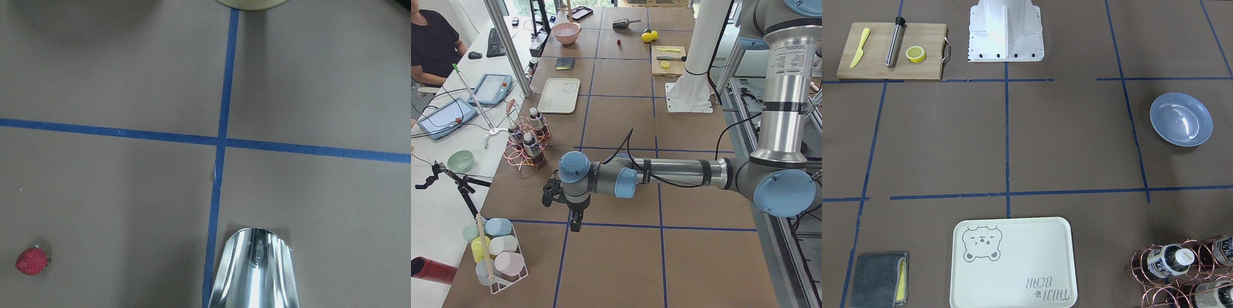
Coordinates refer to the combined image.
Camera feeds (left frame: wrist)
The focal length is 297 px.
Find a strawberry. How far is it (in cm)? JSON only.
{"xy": [31, 261], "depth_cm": 33.5}
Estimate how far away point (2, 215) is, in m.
0.36
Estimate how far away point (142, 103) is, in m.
0.35
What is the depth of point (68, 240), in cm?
35.6
